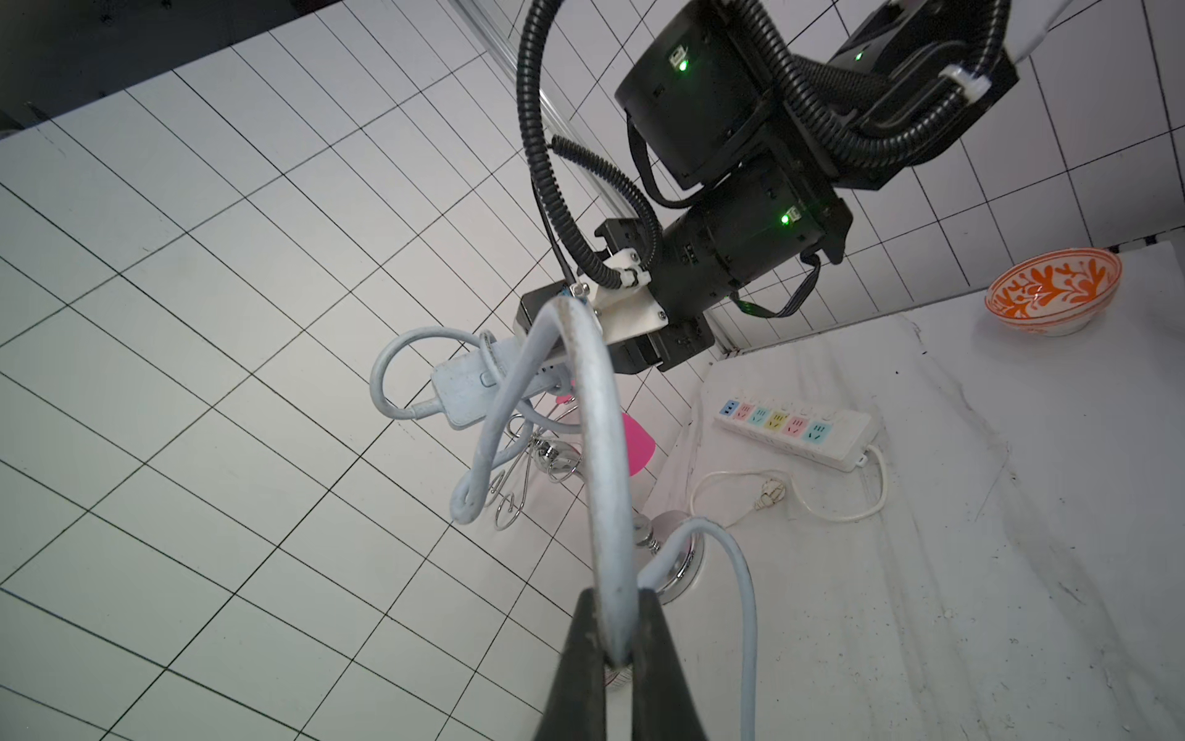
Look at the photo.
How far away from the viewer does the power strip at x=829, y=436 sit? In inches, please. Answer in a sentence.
The distance from the camera to the power strip at x=829, y=436 is 22.7 inches.
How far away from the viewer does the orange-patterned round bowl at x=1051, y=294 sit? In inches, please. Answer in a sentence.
The distance from the camera to the orange-patterned round bowl at x=1051, y=294 is 19.8 inches.
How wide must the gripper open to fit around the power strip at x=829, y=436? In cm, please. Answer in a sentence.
The power strip at x=829, y=436 is roughly 7.4 centimetres across.
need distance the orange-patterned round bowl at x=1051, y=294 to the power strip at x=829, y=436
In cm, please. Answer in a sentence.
The actual distance between the orange-patterned round bowl at x=1051, y=294 and the power strip at x=829, y=436 is close to 29.7 centimetres.
